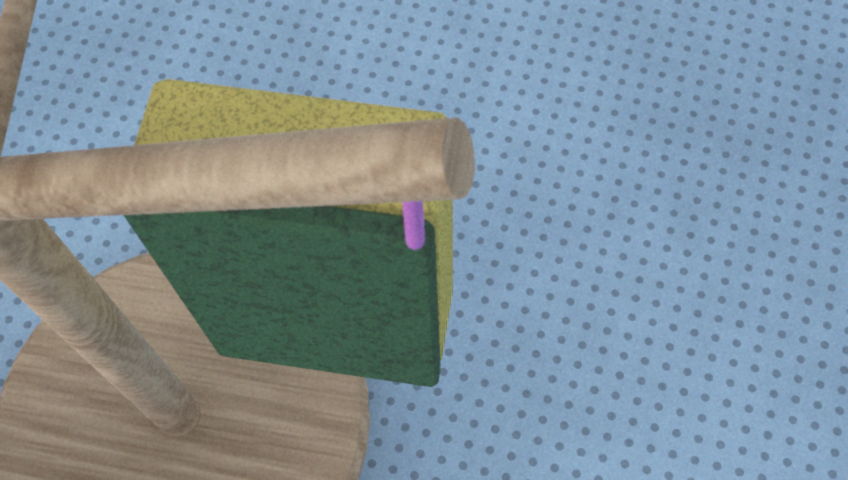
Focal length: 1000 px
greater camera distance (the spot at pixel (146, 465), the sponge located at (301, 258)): spot at pixel (146, 465)
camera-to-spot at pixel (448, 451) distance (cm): 38.2
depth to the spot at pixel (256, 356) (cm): 27.8
